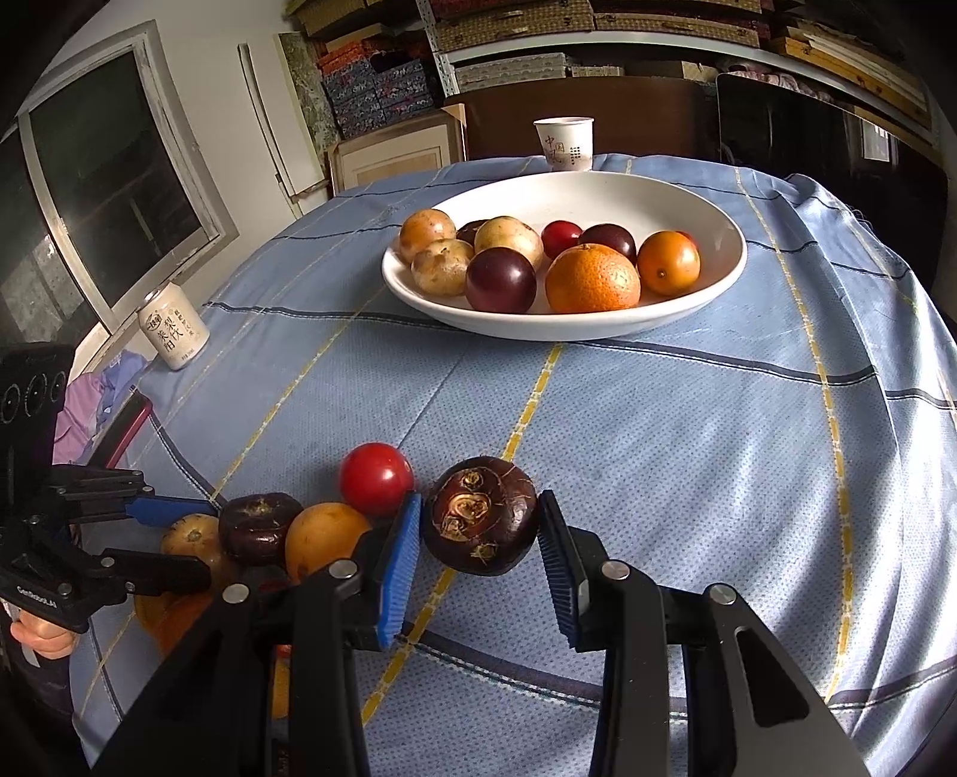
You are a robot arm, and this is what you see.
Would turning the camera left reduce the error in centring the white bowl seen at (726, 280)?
No
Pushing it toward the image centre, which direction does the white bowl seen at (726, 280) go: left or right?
Left
